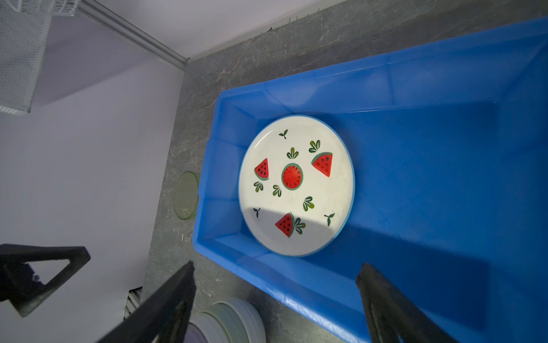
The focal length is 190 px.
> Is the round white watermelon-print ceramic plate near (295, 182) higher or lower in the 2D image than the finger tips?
higher
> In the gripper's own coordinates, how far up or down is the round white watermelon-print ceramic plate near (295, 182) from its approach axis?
down by 0.074 m
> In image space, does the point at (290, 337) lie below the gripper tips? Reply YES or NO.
YES
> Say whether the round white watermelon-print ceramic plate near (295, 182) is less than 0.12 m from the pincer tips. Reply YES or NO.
NO
